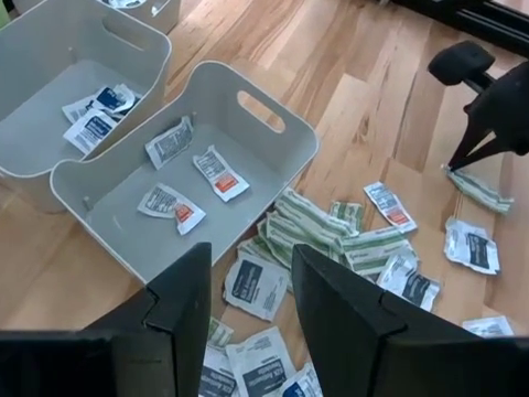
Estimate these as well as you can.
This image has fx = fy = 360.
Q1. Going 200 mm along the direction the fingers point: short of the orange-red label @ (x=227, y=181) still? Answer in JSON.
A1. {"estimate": true}

